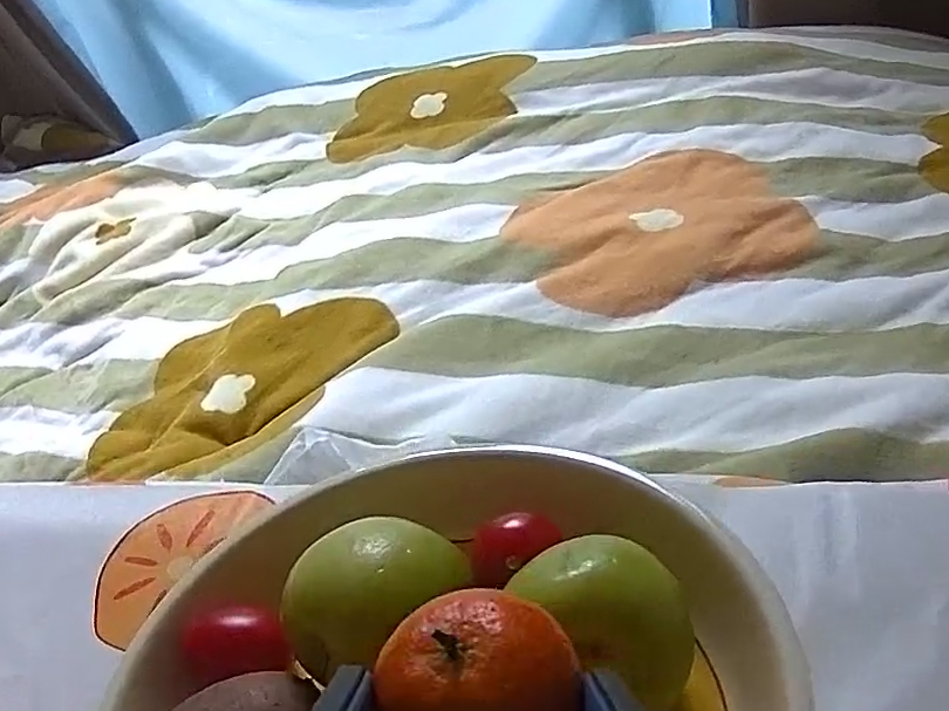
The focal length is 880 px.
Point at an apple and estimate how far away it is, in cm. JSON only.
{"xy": [619, 603], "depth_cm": 21.0}
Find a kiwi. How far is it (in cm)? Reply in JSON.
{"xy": [267, 694], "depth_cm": 23.0}
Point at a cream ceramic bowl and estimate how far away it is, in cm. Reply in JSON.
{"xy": [456, 487], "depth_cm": 29.0}
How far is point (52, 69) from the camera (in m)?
1.48
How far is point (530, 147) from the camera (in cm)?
95.2
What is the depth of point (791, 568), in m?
0.27
